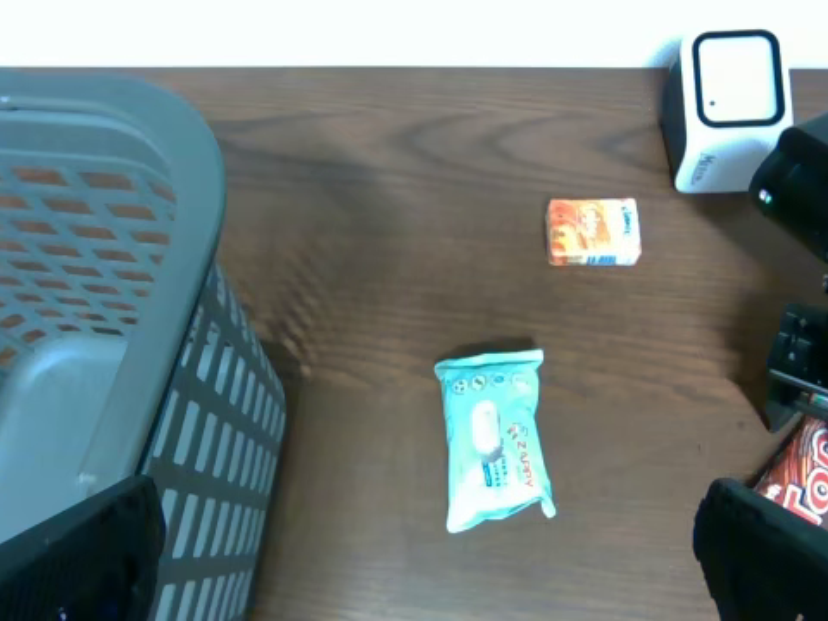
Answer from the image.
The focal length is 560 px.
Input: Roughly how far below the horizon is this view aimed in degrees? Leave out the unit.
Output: 66
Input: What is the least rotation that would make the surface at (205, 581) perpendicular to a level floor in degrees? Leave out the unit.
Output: 5
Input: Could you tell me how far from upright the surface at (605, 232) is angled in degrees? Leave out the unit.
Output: 83
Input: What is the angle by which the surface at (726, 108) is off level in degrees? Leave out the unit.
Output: 18
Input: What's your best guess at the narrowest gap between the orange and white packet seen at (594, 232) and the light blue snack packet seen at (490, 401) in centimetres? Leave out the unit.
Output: 8.7
